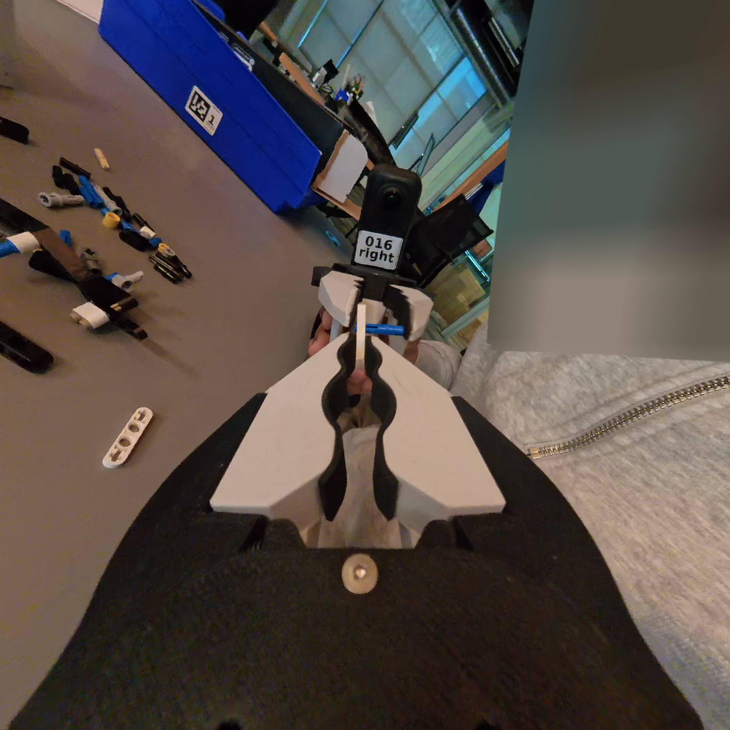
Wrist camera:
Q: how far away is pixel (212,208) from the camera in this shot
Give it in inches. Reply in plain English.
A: Pixel (212,208) is at a depth of 12.6 inches.
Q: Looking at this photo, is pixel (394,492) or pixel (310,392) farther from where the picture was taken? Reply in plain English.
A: In terms of distance to the camera, between pixel (394,492) and pixel (310,392) the larger belongs to pixel (310,392).
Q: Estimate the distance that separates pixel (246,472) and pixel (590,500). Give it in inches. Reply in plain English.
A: Pixel (590,500) lies at a distance from pixel (246,472) of about 6.0 inches.
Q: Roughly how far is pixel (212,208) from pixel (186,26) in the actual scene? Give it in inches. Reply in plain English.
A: Measured in 3D, the distance from pixel (212,208) to pixel (186,26) is 8.3 inches.
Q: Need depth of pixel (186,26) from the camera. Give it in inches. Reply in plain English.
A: Seen from the camera, pixel (186,26) lies at a depth of 13.2 inches.
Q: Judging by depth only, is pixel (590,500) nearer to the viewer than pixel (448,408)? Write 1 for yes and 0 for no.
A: 0
